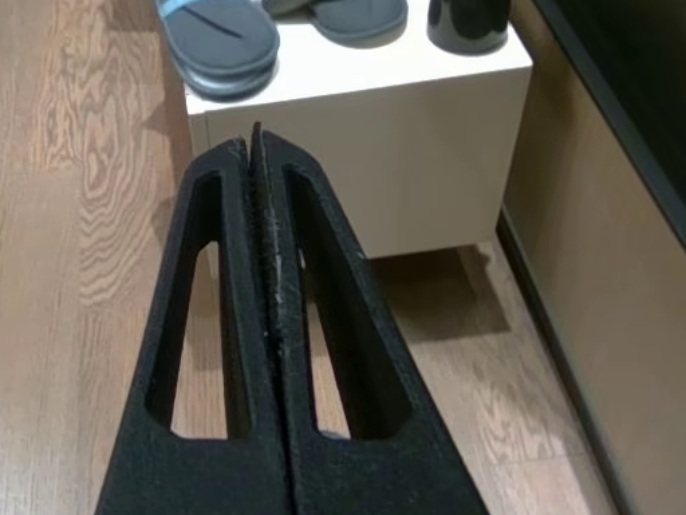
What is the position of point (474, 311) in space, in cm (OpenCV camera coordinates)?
(17.2, 7.1, 126.1)

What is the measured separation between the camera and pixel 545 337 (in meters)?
1.222

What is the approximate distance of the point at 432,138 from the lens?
3.412 feet

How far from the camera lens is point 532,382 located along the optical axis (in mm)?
1193

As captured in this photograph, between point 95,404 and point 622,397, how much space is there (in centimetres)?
64.4

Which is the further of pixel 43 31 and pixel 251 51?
pixel 43 31

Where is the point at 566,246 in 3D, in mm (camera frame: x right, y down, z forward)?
(261, -18, 1117)

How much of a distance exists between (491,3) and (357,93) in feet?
0.571

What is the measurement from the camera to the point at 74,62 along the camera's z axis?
62.41 inches

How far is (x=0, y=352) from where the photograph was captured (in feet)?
3.841

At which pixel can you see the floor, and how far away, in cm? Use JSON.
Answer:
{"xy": [46, 223], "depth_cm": 132.6}

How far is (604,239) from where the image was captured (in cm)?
102.0

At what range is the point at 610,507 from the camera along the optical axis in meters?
1.099

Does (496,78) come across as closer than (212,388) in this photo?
Yes

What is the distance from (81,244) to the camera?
130.2cm

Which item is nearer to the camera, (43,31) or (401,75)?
(401,75)

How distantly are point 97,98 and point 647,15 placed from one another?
981 mm

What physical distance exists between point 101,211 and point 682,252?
0.850 m
